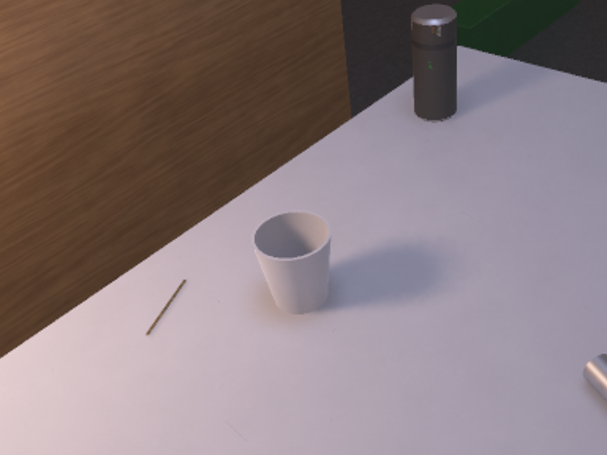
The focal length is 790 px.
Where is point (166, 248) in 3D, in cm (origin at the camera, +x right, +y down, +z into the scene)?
(-14.5, 2.3, 84.6)

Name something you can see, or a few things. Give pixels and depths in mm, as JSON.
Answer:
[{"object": "cup", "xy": [294, 275], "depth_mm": 703}, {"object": "can", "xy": [433, 62], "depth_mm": 932}]

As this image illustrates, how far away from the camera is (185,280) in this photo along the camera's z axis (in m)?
0.798

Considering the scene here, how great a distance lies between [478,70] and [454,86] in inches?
5.32

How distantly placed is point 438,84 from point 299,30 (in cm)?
35.4

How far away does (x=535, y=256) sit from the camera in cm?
76.6

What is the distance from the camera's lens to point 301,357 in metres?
0.699

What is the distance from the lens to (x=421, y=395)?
0.649m

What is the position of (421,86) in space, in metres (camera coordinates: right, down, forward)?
(0.142, -0.171, 0.959)

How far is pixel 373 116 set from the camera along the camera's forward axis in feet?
3.329

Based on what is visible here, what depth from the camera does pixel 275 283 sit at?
71.9 cm

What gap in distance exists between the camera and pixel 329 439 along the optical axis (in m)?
0.625

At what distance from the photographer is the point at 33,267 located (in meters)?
1.022
